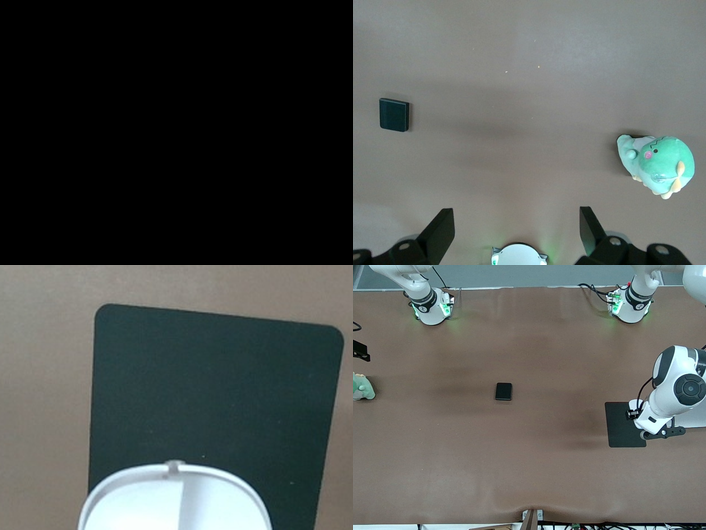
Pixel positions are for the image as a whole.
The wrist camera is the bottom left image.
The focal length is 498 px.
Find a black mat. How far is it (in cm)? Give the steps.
Location: (215, 412)
Edge pixels: (91, 424), (323, 460)
Span in the image = √((323 − 91)² + (460 − 424)²) = 235 px
Physical span ≈ 16.3 cm
Depth = focal length × physical span ÷ span in the image = 498 × 16.3 ÷ 235 = 34.5 cm
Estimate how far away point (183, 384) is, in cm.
33.5
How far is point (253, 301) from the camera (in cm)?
31.8
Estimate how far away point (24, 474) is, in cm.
36.6
